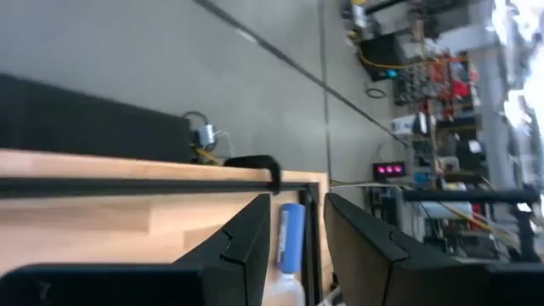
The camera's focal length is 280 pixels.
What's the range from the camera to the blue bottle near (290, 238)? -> about 56 centimetres
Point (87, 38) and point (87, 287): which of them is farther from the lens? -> point (87, 38)
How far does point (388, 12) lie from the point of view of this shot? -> about 391 centimetres
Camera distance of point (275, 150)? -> about 210 centimetres
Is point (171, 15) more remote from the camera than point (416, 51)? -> no
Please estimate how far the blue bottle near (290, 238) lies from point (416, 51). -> about 428 centimetres
